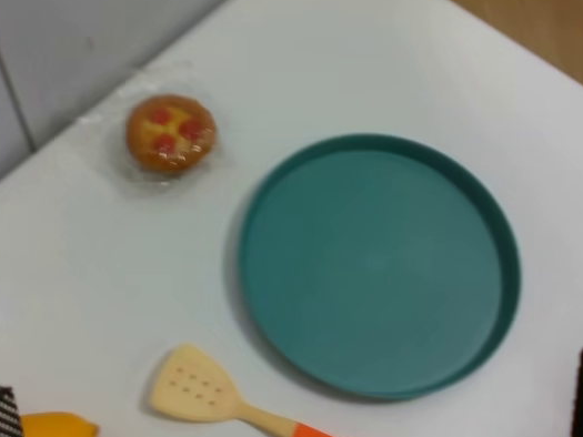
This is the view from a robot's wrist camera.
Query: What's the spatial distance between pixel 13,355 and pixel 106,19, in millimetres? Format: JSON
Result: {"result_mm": 262}
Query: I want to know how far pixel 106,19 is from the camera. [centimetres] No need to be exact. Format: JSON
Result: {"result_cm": 53}
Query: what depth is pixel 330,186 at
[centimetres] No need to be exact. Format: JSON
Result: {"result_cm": 56}
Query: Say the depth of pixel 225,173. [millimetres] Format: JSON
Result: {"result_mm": 555}
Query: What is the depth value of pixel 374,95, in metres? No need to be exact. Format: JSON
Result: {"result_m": 0.61}
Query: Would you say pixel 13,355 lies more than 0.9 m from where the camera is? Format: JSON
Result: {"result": false}
